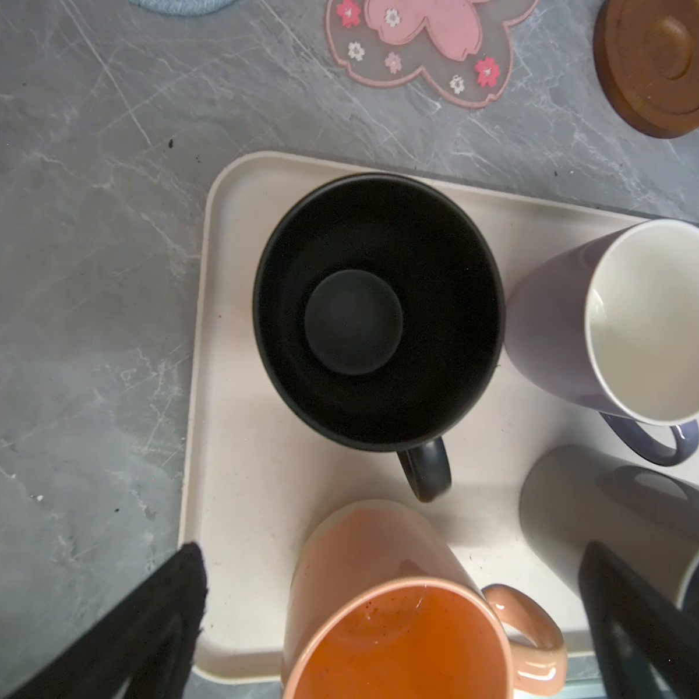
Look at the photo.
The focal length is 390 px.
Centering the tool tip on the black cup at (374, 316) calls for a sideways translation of 0.9 cm to the left.
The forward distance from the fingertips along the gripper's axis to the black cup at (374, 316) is 14.6 cm.
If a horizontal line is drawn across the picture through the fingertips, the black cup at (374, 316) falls above it.
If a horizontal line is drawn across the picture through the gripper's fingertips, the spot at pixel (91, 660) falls below it.
